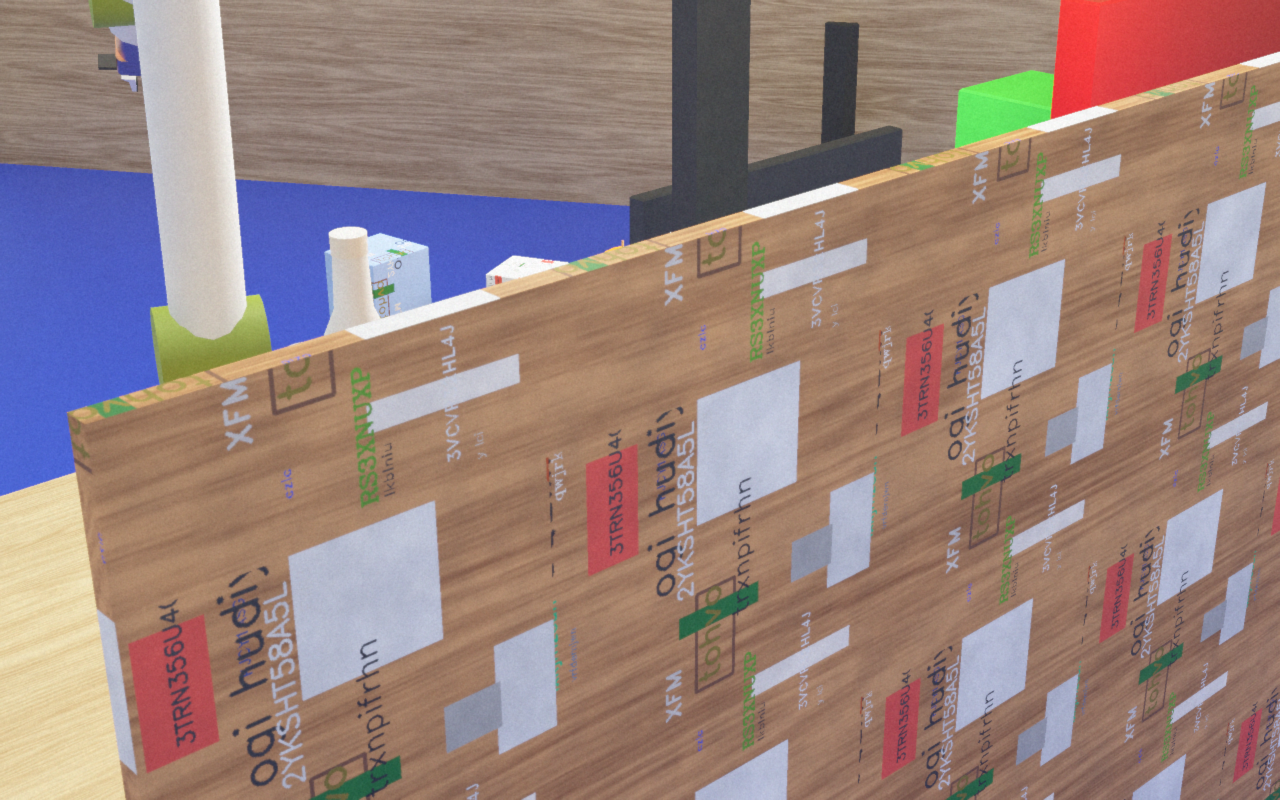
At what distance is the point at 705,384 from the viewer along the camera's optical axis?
45.83 inches

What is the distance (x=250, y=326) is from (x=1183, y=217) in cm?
81.6

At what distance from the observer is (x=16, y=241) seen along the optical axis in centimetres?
441.3

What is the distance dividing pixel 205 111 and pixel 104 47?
12.191 ft

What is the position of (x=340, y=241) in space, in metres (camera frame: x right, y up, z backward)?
(-0.237, 0.125, -1.382)

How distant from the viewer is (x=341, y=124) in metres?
4.764

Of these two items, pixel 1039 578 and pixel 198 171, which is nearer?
pixel 198 171

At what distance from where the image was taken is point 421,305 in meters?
1.699

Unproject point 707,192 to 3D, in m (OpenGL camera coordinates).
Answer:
(0.126, 0.387, -3.255)

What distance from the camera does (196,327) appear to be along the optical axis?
1.479 meters

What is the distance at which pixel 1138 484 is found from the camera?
161.8 centimetres

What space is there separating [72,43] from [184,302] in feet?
12.198

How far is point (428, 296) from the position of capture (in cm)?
170.3

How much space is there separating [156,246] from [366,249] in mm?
3144

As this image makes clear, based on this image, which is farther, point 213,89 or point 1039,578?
point 1039,578

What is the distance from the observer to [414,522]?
1.024 meters

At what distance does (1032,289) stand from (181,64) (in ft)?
2.285

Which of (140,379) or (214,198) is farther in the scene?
(140,379)

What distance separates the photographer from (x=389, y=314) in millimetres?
1668

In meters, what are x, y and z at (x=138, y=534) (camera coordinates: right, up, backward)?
(-0.258, -0.069, -0.898)

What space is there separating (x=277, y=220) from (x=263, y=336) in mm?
3148

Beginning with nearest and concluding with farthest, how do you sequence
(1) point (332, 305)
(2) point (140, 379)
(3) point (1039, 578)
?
1. (3) point (1039, 578)
2. (1) point (332, 305)
3. (2) point (140, 379)

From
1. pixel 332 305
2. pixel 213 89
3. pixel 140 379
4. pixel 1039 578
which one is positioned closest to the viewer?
pixel 213 89
